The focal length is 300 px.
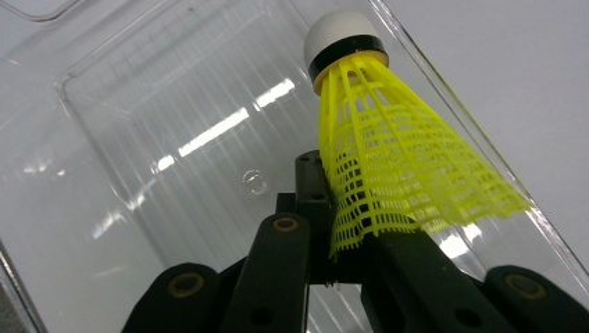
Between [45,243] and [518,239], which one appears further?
[45,243]

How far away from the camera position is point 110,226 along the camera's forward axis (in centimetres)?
17.9

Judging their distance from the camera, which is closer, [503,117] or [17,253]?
[503,117]

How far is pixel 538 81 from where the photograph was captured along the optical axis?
15.9 centimetres

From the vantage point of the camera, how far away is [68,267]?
0.593ft

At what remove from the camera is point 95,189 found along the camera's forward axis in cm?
18.1

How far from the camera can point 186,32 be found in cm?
17.9

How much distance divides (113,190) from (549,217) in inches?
9.57

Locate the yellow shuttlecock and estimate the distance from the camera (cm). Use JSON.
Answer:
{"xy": [388, 146], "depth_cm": 8.3}

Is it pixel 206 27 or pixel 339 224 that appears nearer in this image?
pixel 339 224

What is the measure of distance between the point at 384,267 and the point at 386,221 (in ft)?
0.043

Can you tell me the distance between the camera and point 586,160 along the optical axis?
155 millimetres

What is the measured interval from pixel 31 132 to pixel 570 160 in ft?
1.016

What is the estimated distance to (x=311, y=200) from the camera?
8.2 cm

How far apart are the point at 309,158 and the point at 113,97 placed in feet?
0.458

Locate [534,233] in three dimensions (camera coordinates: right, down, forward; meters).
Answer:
(0.126, 0.035, 0.155)

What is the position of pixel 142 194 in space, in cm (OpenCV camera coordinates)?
(-8.9, 1.7, 17.8)

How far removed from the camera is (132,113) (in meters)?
0.180
